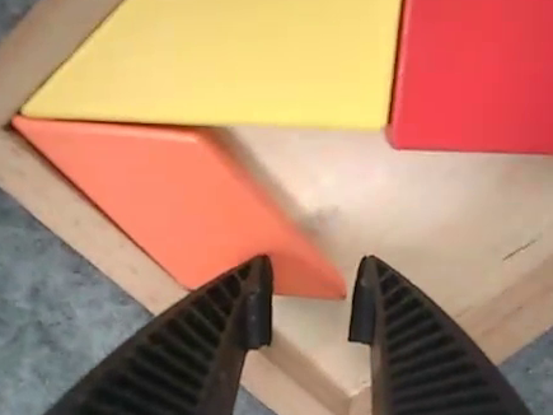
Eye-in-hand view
Can you tell how far the spot at (469, 125) is from the camera (mm)? No need to be exact. Format: JSON

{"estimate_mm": 114}

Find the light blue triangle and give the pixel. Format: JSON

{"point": null}

Where in the image do you see the yellow triangle, and how far from the camera (in mm)? Format: JSON

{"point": [262, 21], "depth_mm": 108}

